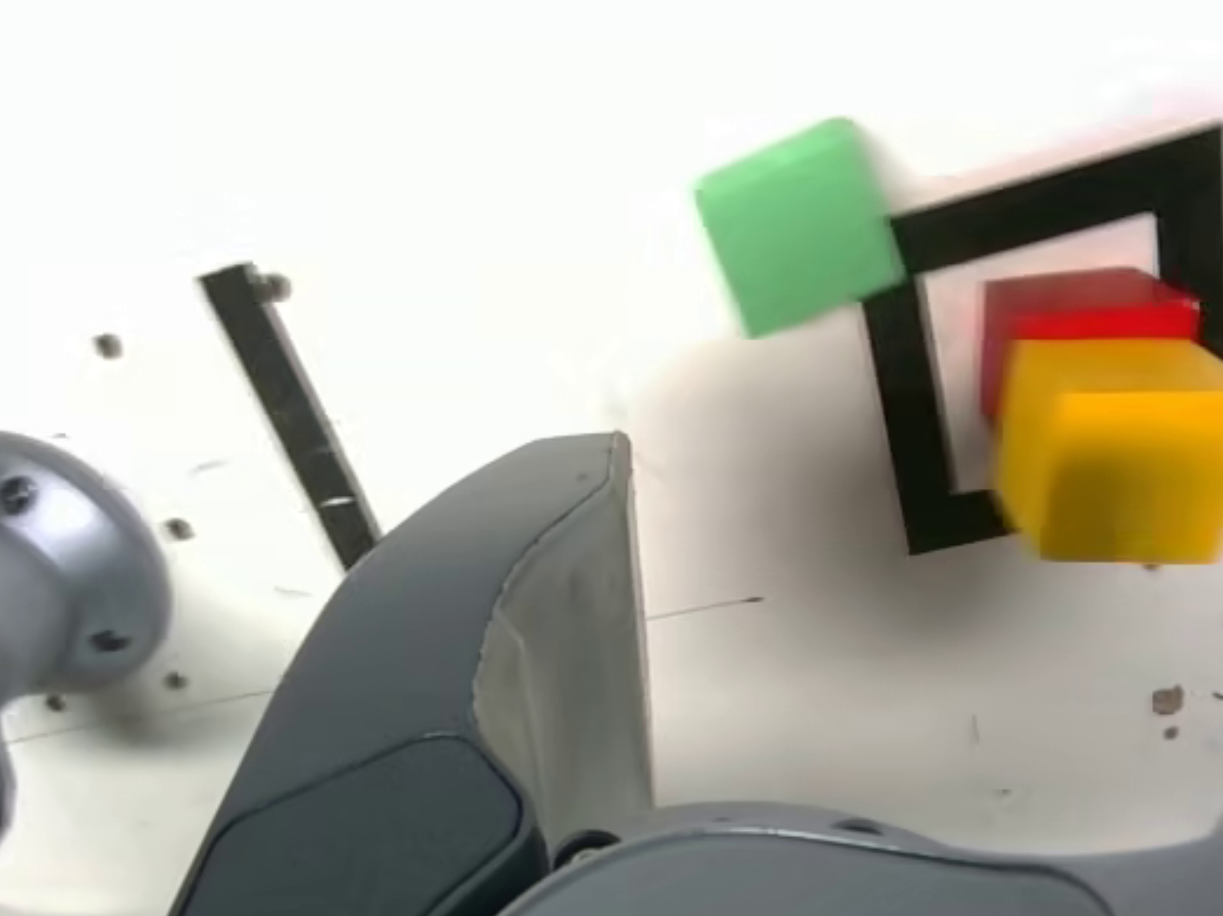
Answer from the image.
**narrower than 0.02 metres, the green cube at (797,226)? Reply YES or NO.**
NO

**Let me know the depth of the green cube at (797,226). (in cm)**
Somewhere near 21.6 centimetres.

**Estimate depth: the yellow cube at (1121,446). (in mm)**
Somewhere near 194 millimetres.

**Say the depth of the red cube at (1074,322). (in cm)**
Around 21.9 centimetres.

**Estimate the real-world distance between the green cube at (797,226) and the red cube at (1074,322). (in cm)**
I'd say 7.1 centimetres.

